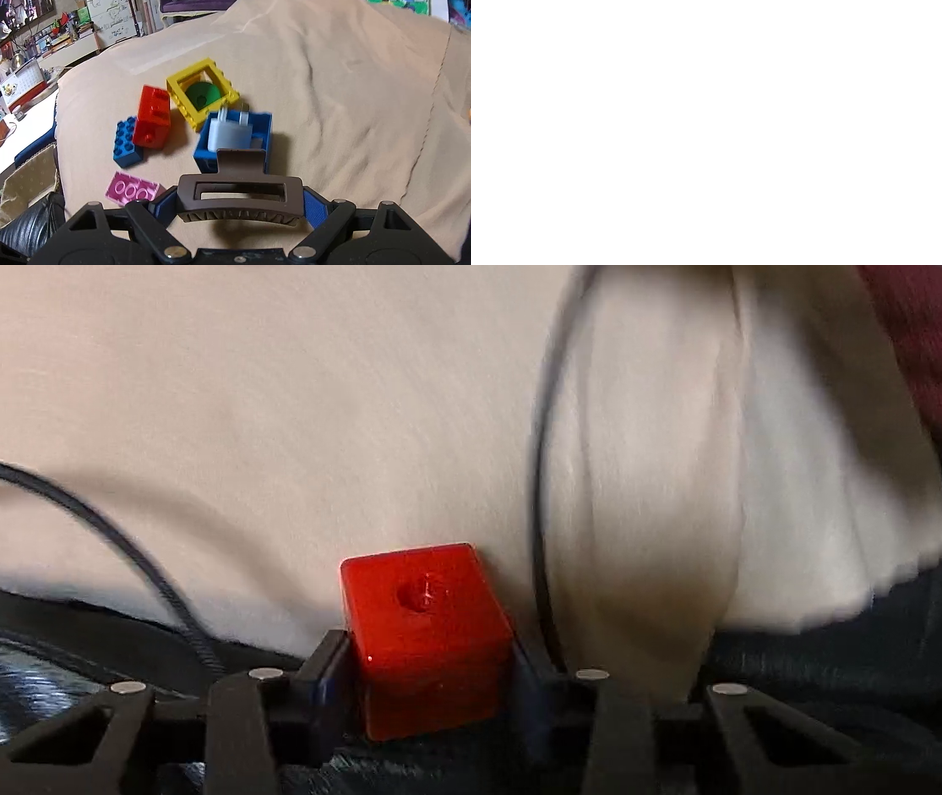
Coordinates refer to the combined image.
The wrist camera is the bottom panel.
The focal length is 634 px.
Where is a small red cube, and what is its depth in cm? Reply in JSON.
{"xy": [421, 615], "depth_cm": 13.3}
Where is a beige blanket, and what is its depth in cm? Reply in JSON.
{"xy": [91, 354], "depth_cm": 16.0}
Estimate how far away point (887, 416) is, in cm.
23.2
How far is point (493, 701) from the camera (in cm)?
13.6
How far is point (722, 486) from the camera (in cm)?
19.3
